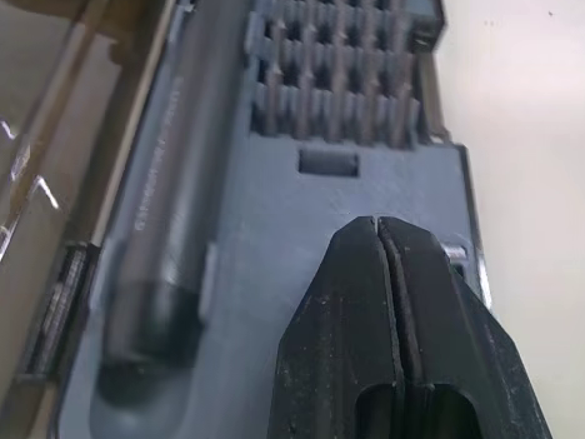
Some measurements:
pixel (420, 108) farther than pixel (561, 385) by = 0.02 metres
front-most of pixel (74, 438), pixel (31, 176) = pixel (74, 438)
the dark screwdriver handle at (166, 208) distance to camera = 0.10 metres
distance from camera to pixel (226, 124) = 0.12 metres
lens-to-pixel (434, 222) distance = 0.11 metres
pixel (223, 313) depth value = 0.10 metres
